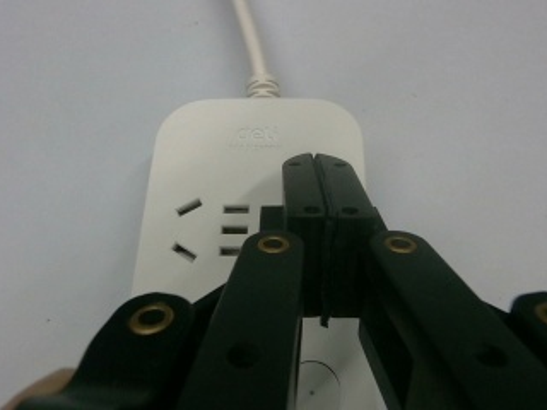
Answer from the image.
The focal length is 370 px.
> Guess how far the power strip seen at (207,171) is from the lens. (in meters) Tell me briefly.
0.120 m or so.
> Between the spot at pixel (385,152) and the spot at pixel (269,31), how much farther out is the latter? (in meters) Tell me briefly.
0.028 m farther.
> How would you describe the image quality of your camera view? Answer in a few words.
Slightly soft and low-resolution
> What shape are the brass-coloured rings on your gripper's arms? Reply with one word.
Round
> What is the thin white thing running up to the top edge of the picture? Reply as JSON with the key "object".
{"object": "power cord"}
